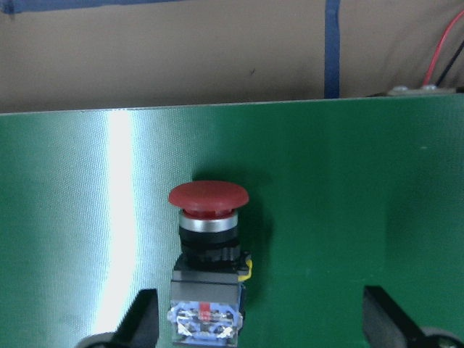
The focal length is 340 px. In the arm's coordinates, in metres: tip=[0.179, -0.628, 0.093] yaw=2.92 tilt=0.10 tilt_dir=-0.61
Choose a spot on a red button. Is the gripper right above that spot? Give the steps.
Red button: pixel (206, 199)
Where the gripper would land: (259, 273)
Error right in the picture ≈ -0.023 m
Error up in the picture ≈ 0.046 m
Picture right, in the arm's axes = (cos(yaw), sin(yaw)) = (cos(2.92), sin(2.92)) = (-0.976, 0.220)
Picture up, in the arm's axes = (-sin(yaw), cos(yaw)) = (-0.220, -0.976)
Move = error right × picture right + error up × picture up = -0.023 × (-0.976, 0.220) + 0.046 × (-0.220, -0.976) = (0.012, -0.050) m
Target = tip + move = (0.179, -0.628) + (0.012, -0.050) = (0.191, -0.678) m
Distance to move = √(0.012² + (-0.050)²) = 0.051 m
Lined up (within 0.02 m)? 0.051 ≥ 0.02, so no
